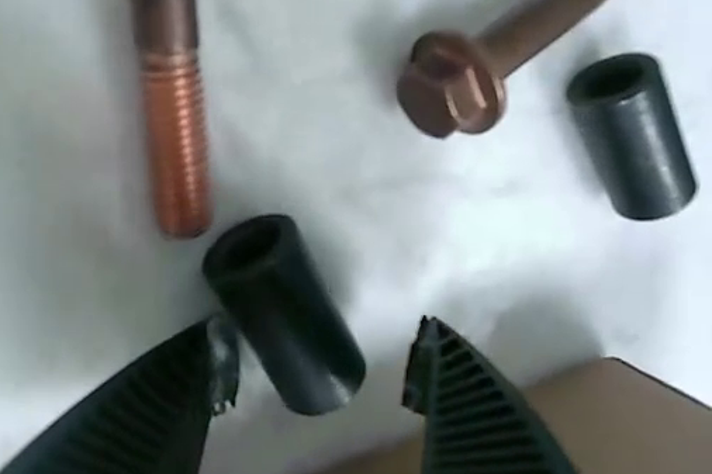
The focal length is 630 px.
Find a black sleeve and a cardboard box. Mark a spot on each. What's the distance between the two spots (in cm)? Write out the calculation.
Black sleeve: at (284, 310), depth ≈ 11.1 cm
Cardboard box: at (600, 422), depth ≈ 14.6 cm
Difference across the image ≈ 7.9 cm
Depth difference = 14.6 − 11.1 = 3.5 cm
Distance = √(difference across the image² + depth difference²) = √(7.9² + 3.5²) = 8.6 cm
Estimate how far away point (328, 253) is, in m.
0.13
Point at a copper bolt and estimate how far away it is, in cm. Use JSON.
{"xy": [162, 69], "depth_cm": 9.7}
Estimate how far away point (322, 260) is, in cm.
12.9
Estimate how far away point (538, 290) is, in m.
0.16
